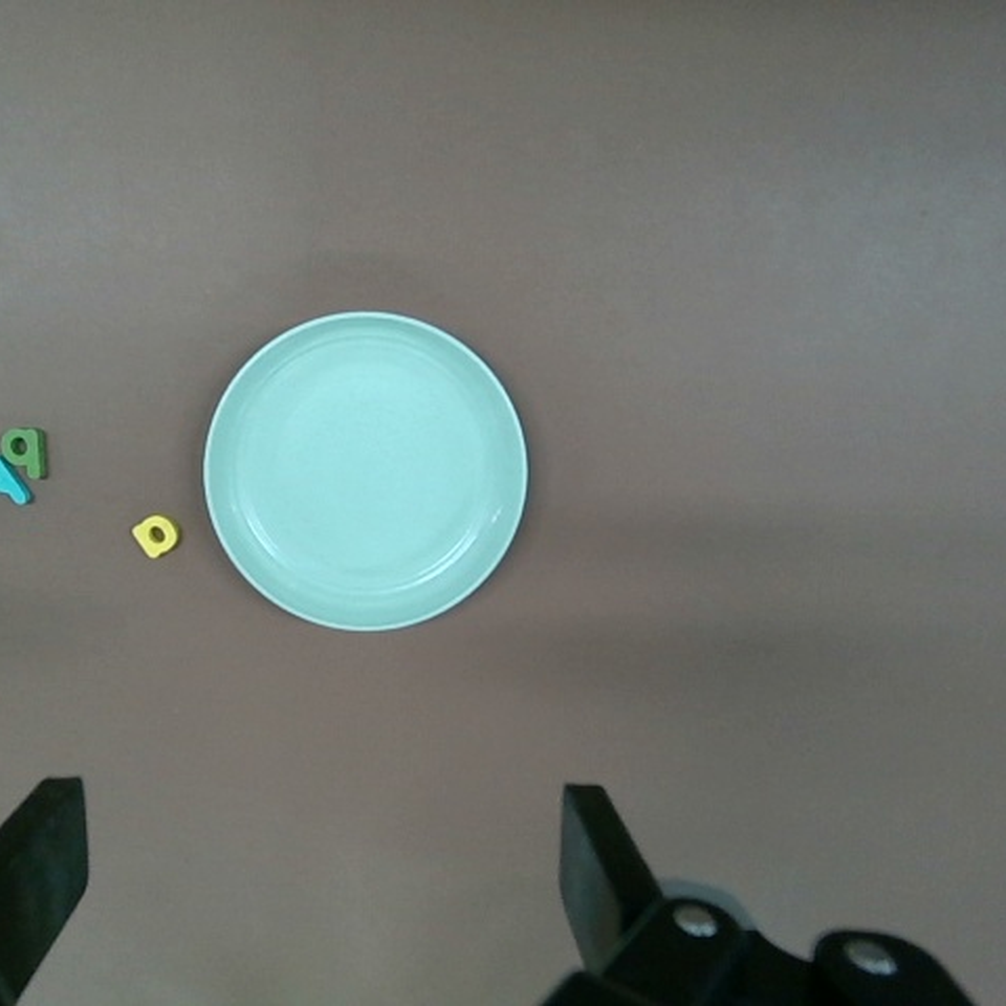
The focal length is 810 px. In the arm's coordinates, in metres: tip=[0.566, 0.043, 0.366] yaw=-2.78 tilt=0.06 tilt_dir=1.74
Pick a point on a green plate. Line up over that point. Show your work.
Green plate: pixel (367, 470)
Going straight down, the gripper lands at: (368, 500)
Offset right in the picture ≈ 0.000 m
Offset up in the picture ≈ 0.019 m
Picture right, in the arm's axes = (cos(yaw), sin(yaw)) = (cos(-2.78), sin(-2.78)) = (-0.935, -0.354)
Picture up, in the arm's axes = (-sin(yaw), cos(yaw)) = (0.354, -0.935)
Move = offset right * picture right + offset up * picture up = 0.000 * (-0.935, -0.354) + 0.019 * (0.354, -0.935) = (0.007, -0.018) m
Goal = tip + move = (0.566, 0.043) + (0.007, -0.018) = (0.573, 0.025) m
Length of the move = sqrt(0.007^2 + (-0.018)^2) = 0.019 m
Already lined up (within 0.02 m)? 0.019 < 0.02, so yes
